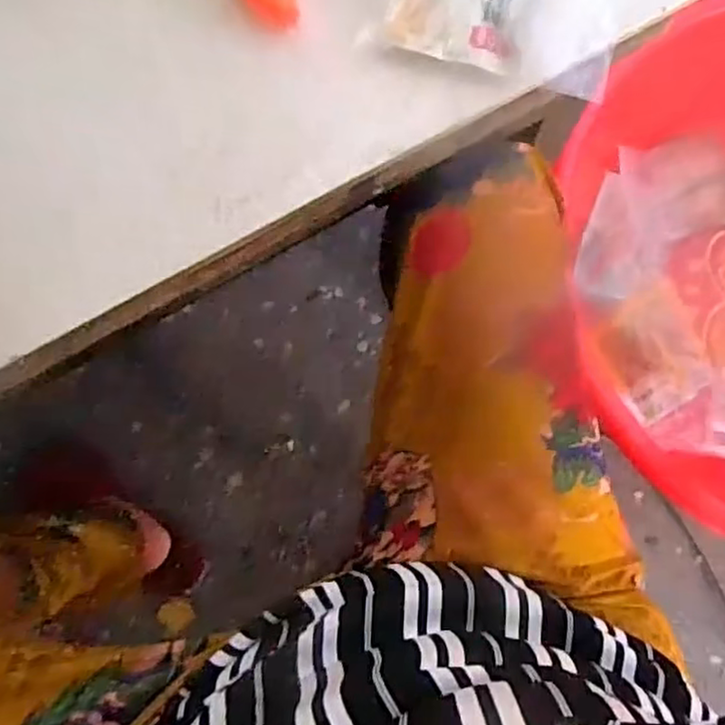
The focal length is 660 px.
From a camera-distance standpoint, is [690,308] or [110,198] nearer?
[110,198]

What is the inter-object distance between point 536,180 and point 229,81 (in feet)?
0.615

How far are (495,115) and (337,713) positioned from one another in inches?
12.14

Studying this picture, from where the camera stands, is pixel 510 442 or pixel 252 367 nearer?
pixel 510 442

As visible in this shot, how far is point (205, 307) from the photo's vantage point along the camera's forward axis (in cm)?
82.8

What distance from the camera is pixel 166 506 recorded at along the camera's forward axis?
80.0 centimetres

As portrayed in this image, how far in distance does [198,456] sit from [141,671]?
1.331 ft

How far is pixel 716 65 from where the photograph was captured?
784 mm

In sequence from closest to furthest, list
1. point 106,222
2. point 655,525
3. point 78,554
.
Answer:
point 106,222 < point 78,554 < point 655,525

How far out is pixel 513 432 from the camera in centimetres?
37.8

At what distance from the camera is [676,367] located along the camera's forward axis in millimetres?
768

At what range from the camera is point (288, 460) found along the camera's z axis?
2.662 feet

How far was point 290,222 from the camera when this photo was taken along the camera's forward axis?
0.374 m

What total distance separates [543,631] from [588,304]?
21.36 inches

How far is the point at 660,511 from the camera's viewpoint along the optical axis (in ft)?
2.484

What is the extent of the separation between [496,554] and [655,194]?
0.598 meters

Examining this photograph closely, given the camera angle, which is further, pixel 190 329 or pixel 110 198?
pixel 190 329

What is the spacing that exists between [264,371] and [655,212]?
20.92 inches

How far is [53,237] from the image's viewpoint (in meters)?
0.382

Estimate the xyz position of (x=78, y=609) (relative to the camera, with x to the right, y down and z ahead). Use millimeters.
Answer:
(-242, 215, 639)

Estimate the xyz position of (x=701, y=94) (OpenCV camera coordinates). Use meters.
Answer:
(0.459, -0.365, 0.813)

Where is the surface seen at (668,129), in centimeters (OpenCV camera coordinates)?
(43.2, -33.0, 85.6)

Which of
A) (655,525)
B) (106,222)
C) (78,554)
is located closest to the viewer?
(106,222)
